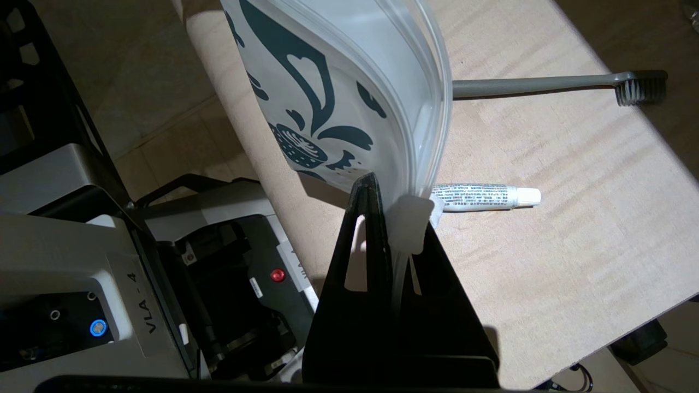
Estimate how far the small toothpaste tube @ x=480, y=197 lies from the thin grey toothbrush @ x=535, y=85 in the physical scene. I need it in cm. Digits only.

7.5

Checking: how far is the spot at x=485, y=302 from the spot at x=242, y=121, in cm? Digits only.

17.8

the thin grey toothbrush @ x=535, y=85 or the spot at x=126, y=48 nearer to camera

thin grey toothbrush @ x=535, y=85

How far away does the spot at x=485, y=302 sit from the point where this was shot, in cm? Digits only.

18.3

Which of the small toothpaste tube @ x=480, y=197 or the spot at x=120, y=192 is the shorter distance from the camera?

small toothpaste tube @ x=480, y=197

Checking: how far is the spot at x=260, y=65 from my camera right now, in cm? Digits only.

11.0

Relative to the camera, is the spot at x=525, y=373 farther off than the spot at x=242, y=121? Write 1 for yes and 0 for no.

0

